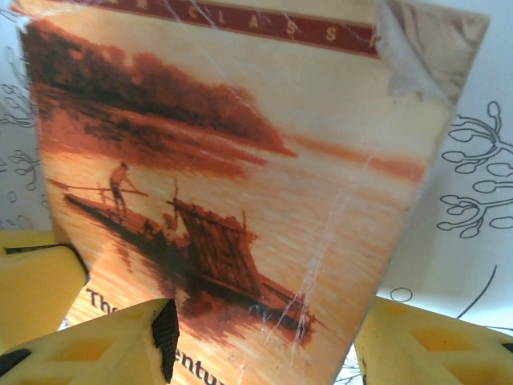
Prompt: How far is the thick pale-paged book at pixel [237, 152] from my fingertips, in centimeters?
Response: 5.3cm

